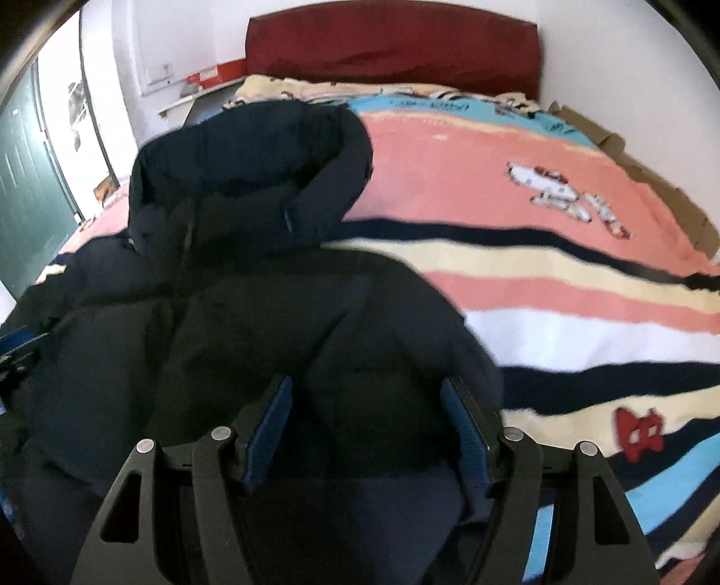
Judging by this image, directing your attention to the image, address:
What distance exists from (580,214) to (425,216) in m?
0.269

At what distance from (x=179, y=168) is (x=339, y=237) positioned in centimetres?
23.9

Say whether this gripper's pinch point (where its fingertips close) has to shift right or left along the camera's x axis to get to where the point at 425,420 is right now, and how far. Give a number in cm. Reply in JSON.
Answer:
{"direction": "right", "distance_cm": 2.4}

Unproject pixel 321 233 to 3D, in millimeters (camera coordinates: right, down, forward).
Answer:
(-41, -66, 245)

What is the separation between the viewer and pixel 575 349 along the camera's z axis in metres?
0.183

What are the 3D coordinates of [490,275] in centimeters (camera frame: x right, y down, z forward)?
(11.6, -3.0, 24.1)

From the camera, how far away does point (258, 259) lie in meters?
0.214

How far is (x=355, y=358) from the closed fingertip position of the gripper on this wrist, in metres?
0.014

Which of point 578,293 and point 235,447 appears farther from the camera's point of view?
point 578,293

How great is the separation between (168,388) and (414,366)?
0.130m

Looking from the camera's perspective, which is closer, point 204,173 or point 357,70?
point 204,173

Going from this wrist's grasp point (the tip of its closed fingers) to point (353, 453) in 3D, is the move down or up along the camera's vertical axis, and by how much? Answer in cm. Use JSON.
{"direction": "down", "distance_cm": 2.2}

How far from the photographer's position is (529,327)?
0.201 metres

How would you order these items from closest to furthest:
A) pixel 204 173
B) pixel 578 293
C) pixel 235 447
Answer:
1. pixel 235 447
2. pixel 578 293
3. pixel 204 173

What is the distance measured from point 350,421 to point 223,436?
0.056m

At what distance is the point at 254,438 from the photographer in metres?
0.071

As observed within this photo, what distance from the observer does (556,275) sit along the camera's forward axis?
0.767 feet

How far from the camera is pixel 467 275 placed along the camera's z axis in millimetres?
244

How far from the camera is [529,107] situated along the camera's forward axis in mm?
732

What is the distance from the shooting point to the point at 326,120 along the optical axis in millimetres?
269

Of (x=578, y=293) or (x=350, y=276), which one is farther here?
(x=578, y=293)

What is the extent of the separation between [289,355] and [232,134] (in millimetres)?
337

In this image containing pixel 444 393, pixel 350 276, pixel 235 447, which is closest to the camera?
pixel 235 447

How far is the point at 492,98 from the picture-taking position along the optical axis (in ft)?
2.671

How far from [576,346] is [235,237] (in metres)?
0.307

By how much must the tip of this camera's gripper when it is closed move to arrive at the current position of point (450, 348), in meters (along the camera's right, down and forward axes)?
(0.042, -0.015, 0.007)

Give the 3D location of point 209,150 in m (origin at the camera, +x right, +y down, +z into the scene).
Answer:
(-0.211, -0.211, 0.287)
